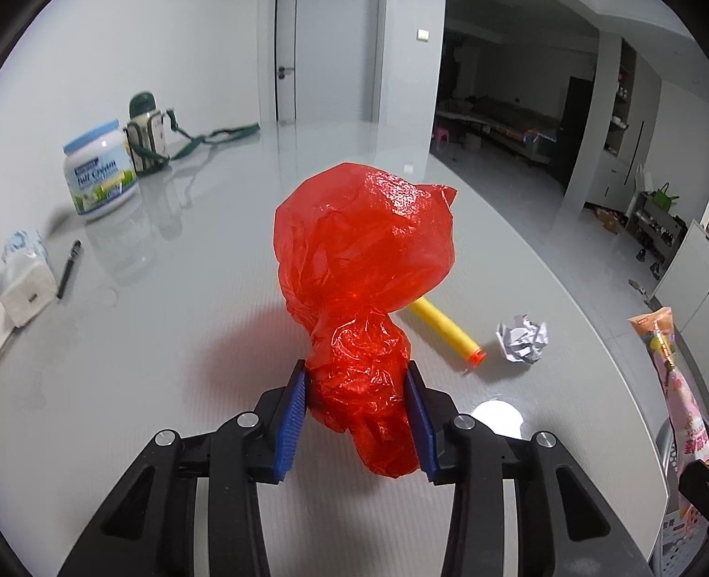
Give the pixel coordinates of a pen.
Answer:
(68, 268)

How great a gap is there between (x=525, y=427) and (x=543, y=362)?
6.1cm

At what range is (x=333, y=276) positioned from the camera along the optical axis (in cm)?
10.7

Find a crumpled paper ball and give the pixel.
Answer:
[521,336]

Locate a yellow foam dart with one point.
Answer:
(443, 327)

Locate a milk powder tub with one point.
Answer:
[101,168]

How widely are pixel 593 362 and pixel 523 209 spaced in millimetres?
2543

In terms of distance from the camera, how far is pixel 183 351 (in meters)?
0.174

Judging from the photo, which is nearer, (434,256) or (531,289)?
(434,256)

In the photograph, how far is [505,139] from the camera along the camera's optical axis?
3.647 metres

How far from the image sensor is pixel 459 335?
17.9 cm

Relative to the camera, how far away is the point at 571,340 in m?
0.193

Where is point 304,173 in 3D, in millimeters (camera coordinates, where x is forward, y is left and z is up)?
(420, 80, 184)

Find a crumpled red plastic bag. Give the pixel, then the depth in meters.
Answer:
[360,246], 0.101 meters

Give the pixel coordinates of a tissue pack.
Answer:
(25, 274)

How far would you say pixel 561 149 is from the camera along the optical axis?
9.540 ft

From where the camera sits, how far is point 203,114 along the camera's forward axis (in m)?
1.230

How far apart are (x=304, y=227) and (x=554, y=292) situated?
0.862ft

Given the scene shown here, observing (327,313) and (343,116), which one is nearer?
(327,313)

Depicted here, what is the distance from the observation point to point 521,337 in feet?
0.531

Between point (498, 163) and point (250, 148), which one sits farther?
point (498, 163)

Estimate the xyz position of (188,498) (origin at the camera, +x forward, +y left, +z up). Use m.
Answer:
(0.052, 0.047, -0.058)

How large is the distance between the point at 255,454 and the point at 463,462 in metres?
0.056
